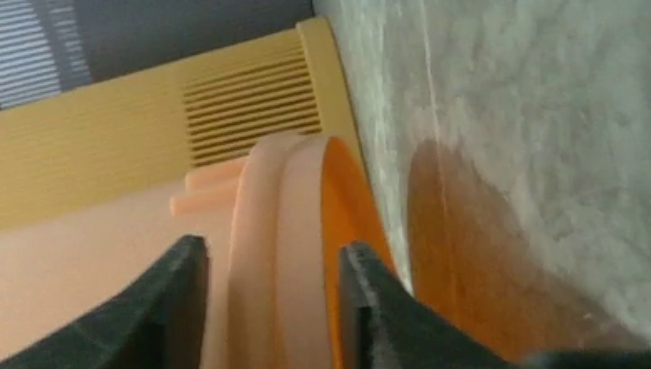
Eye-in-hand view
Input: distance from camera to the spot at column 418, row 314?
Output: around 9.9 cm
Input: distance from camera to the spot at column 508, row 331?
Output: around 16.4 cm
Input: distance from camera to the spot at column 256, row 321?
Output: around 13.8 cm
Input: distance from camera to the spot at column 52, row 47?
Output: around 59.5 cm
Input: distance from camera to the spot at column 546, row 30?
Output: around 10.5 cm
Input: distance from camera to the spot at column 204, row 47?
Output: around 62.2 cm
